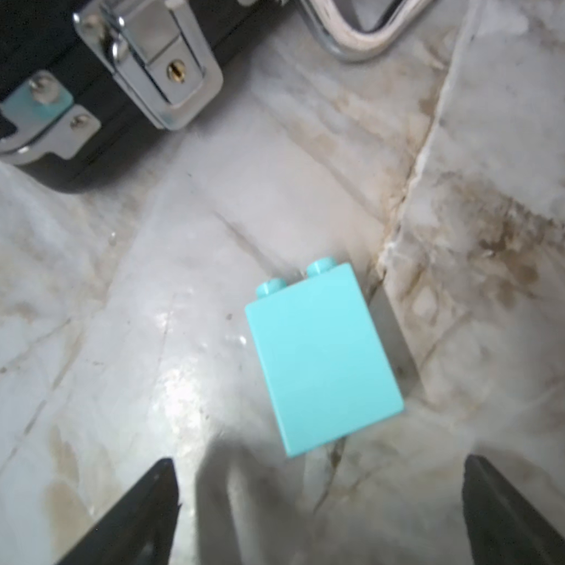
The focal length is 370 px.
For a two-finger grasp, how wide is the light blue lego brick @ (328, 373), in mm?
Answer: Just about 31 millimetres.
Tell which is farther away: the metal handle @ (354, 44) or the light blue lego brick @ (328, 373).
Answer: The metal handle is deeper.
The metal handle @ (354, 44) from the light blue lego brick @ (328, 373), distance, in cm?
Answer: Roughly 10 centimetres.
